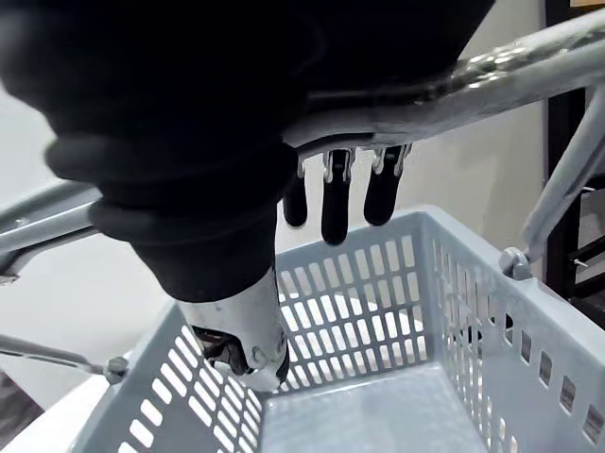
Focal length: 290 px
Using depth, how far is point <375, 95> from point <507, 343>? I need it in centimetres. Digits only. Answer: 17.0
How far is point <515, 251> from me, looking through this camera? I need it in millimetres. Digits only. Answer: 150
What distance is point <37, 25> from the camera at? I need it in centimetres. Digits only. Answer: 4.5
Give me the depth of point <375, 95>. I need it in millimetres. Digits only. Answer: 77
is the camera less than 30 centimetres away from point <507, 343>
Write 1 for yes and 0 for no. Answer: 1
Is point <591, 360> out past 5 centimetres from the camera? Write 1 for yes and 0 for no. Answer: 1
